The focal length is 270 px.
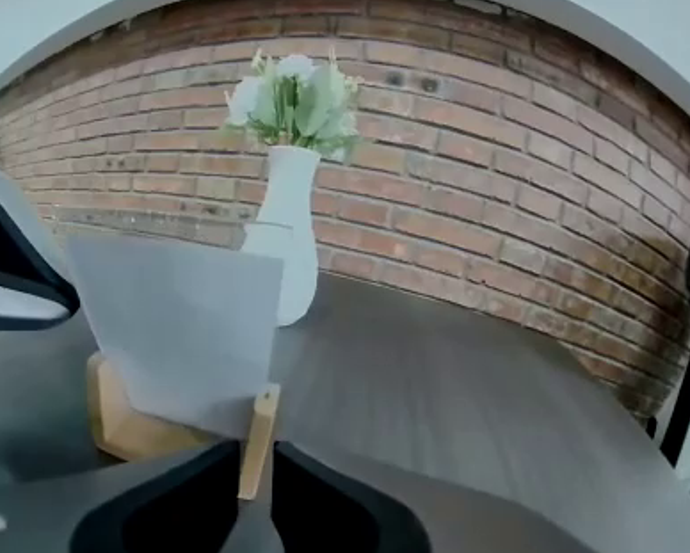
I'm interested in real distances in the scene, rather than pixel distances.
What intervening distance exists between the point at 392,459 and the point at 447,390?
12.8cm

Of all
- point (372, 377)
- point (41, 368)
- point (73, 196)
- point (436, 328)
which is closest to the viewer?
point (41, 368)

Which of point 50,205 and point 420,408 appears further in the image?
point 50,205

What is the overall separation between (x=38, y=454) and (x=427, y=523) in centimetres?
24.7

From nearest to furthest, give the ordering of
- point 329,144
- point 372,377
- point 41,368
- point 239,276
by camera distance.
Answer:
point 239,276 → point 41,368 → point 372,377 → point 329,144

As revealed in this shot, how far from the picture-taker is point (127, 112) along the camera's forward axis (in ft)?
1.877

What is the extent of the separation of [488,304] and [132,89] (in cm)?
109.5

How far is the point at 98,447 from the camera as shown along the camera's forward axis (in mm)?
94

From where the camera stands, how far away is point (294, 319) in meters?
0.318

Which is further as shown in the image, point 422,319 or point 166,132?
point 166,132

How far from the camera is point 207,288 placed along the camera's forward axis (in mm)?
94

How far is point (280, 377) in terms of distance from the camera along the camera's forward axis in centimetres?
22.2

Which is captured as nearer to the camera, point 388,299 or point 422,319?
point 422,319

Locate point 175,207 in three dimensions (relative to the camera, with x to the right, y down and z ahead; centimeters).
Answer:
(-44.1, -20.2, 62.6)

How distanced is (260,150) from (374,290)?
1.332 ft

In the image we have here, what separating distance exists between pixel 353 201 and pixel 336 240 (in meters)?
0.091

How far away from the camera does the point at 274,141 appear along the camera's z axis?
276 mm

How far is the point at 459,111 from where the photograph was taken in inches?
21.25

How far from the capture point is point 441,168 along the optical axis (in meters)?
0.567

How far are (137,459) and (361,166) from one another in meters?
0.605

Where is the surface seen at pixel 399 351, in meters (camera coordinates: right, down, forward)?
(0.069, 0.090, 0.334)

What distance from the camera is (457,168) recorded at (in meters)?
0.565

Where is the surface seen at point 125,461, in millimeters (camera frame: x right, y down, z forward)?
(-119, 105, 96)
